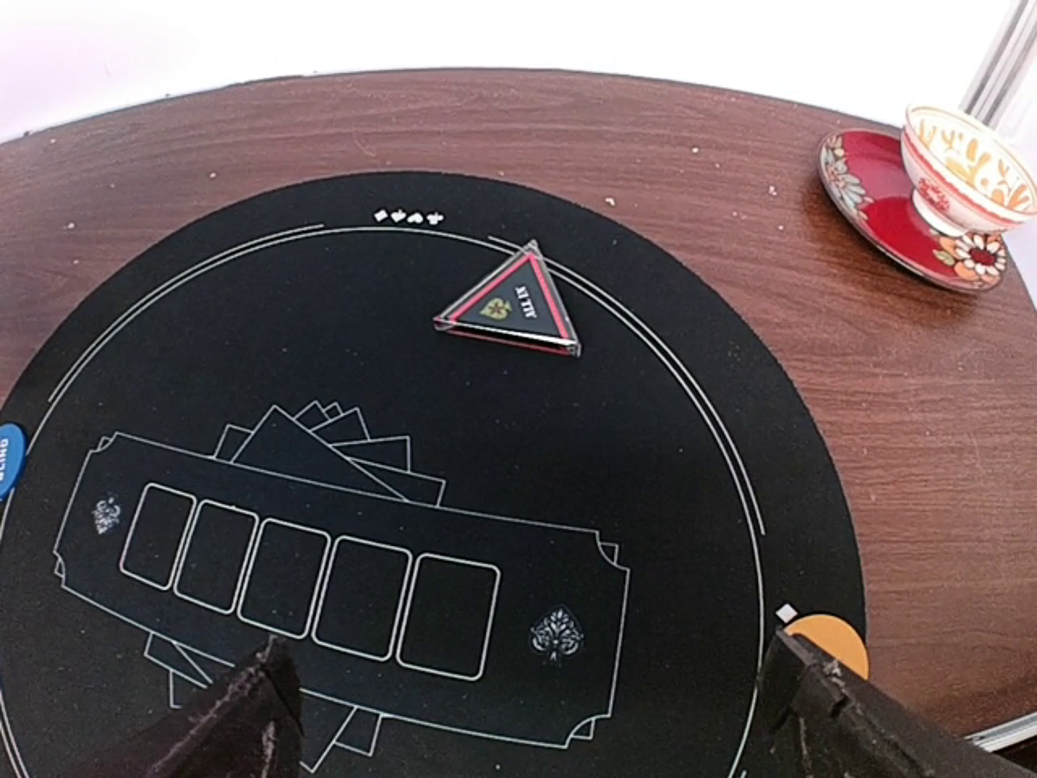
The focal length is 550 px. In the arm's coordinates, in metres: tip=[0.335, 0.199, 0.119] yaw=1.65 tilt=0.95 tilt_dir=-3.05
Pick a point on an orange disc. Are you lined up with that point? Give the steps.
Orange disc: pixel (830, 632)
Going straight down, the gripper lands at: (538, 680)
Error right in the image ≈ 0.119 m
Error up in the image ≈ 0.007 m
Image right, in the arm's axes = (cos(yaw), sin(yaw)) = (cos(1.65), sin(1.65)) = (-0.079, 0.997)
Image up, in the arm's axes = (-sin(yaw), cos(yaw)) = (-0.997, -0.079)
Move = error right × image right + error up × image up = 0.119 × (-0.079, 0.997) + 0.007 × (-0.997, -0.079) = (-0.016, 0.118) m
New position = tip + move = (0.335, 0.199) + (-0.016, 0.118) = (0.319, 0.317) m
Distance to move = √((-0.016)² + 0.118²) = 0.119 m
Lined up (within 0.02 m)? 0.119 ≥ 0.02, so no
